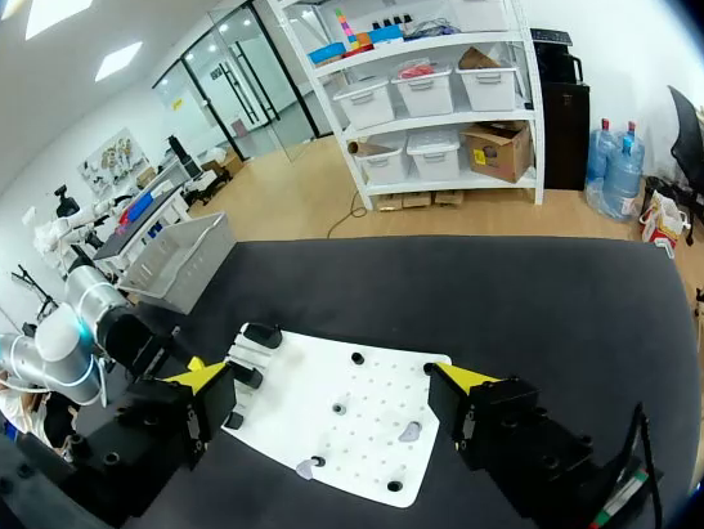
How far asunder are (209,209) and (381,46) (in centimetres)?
304.1

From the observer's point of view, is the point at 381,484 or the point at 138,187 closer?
the point at 381,484

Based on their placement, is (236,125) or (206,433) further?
(236,125)

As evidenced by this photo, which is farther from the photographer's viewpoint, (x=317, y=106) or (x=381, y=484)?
(x=317, y=106)

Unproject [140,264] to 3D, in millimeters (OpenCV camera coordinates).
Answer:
(-604, -5, 612)

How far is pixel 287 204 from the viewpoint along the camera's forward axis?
7.872 ft

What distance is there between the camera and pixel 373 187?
1755mm

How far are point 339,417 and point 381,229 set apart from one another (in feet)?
4.902

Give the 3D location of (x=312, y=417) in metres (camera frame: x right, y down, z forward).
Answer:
(-0.041, 0.163, 0.255)

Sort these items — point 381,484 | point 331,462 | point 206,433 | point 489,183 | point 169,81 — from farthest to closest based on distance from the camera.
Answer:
point 169,81, point 489,183, point 331,462, point 381,484, point 206,433

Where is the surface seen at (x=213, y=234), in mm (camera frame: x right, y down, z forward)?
(-296, -65, 527)

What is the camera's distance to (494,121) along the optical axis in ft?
4.017

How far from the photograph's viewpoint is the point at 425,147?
4.619 ft

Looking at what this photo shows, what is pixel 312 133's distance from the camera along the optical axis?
3.517m

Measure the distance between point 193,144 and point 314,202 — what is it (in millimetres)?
3587

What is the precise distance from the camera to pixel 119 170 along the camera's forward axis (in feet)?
9.750

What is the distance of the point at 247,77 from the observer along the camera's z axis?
2.440 metres

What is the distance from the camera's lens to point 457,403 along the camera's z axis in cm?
7.4

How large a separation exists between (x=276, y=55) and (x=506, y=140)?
121.27 inches

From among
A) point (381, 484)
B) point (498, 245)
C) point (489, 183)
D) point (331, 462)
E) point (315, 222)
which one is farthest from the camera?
point (315, 222)

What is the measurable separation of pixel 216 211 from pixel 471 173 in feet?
9.373

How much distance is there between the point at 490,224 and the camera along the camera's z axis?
138.8 centimetres

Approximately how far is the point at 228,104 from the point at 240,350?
442.7 cm
